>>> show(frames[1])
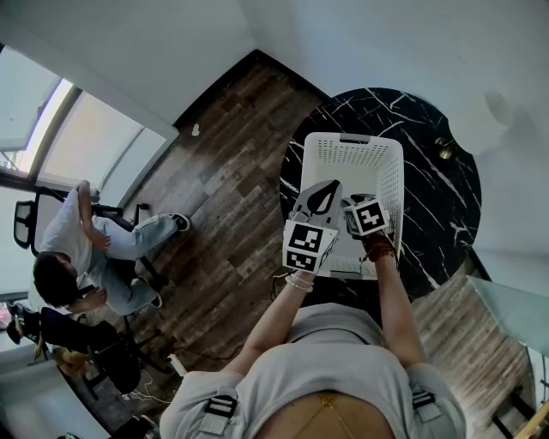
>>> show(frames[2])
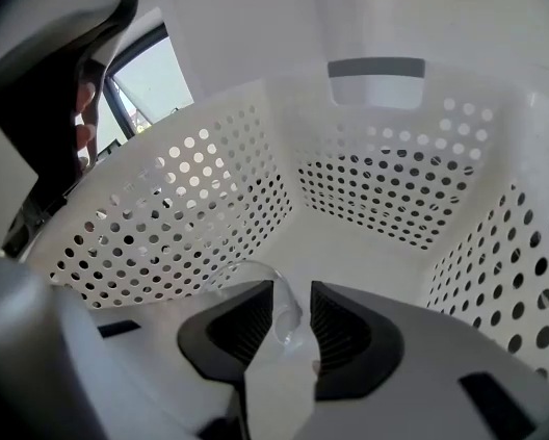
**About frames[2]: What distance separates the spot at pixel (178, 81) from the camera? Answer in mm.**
Approximately 1057 millimeters.

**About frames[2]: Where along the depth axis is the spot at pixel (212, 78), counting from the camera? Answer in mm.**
Approximately 846 millimeters.

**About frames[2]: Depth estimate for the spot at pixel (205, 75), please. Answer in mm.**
Approximately 820 millimeters.

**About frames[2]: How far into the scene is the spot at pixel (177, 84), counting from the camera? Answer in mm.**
Approximately 1078 millimeters.

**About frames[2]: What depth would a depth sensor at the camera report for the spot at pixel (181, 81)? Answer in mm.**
Approximately 1062 millimeters.

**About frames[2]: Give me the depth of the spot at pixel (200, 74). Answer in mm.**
Approximately 809 millimeters.

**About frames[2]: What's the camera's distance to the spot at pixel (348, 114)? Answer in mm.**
Approximately 120 millimeters.

